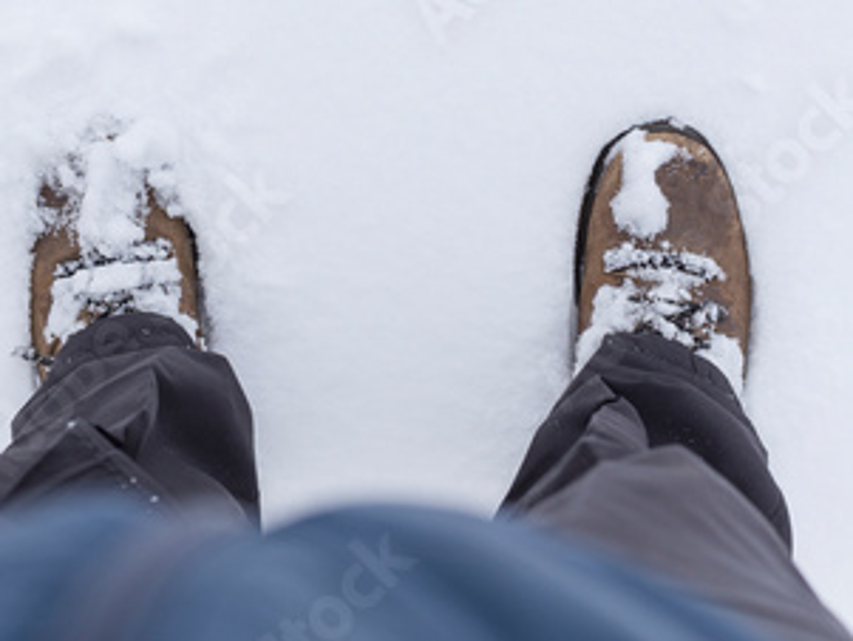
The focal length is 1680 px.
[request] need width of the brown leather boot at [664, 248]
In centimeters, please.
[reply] 10.6 cm
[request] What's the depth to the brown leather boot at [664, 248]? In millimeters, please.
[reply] 1048 mm
